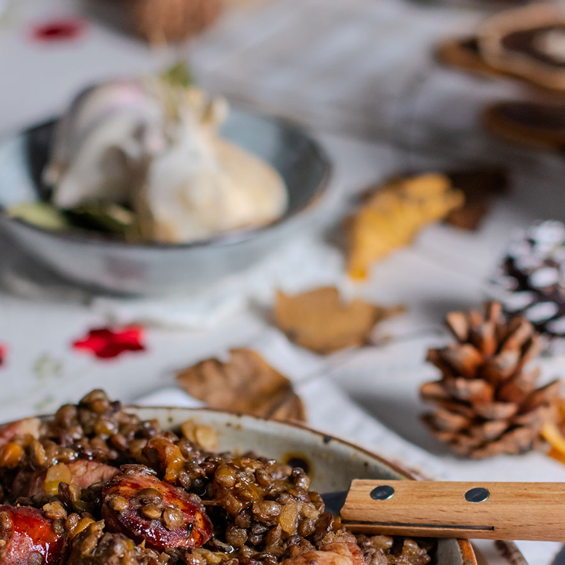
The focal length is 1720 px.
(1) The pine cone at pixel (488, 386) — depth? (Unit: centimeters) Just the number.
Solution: 60
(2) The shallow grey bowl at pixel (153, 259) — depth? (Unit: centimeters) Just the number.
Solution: 67
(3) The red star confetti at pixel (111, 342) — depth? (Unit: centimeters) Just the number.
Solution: 69
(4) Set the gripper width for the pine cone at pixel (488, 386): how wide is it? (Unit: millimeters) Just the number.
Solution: 48
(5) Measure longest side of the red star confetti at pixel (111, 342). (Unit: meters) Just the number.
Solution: 0.03
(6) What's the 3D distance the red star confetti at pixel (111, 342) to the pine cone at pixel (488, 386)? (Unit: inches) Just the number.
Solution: 7
